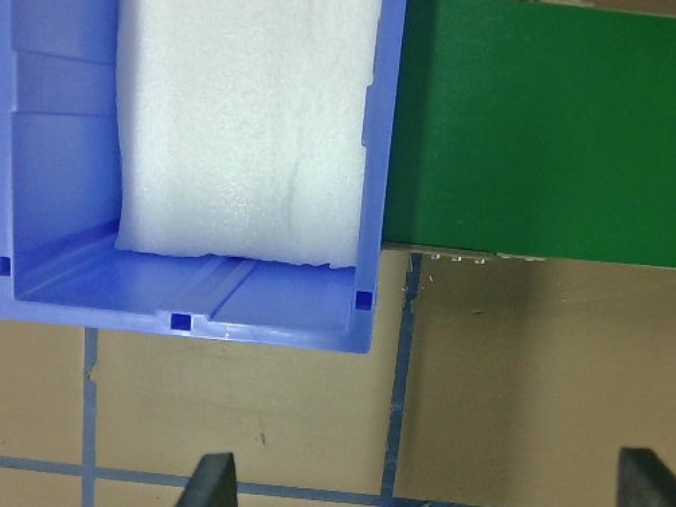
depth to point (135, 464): 523 millimetres
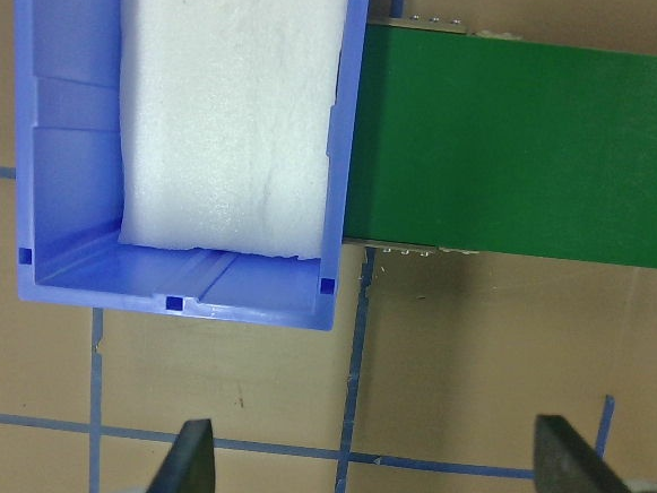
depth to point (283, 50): 407 millimetres
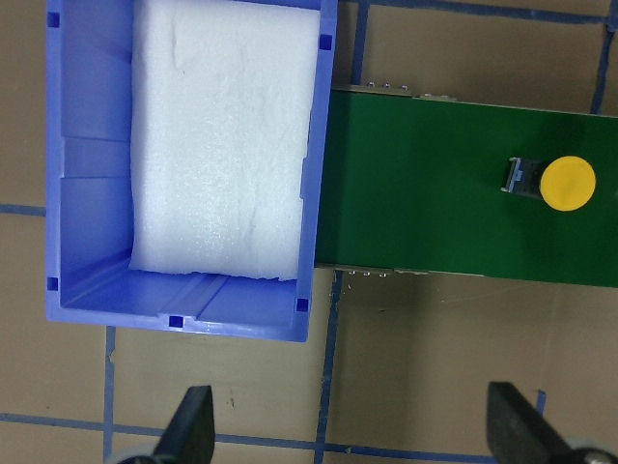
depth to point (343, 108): 398 millimetres
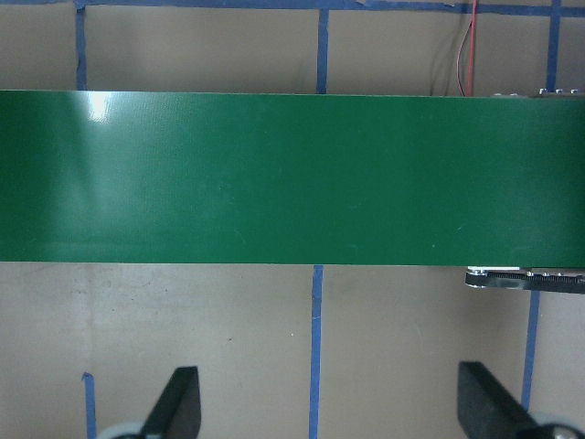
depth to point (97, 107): 358 millimetres
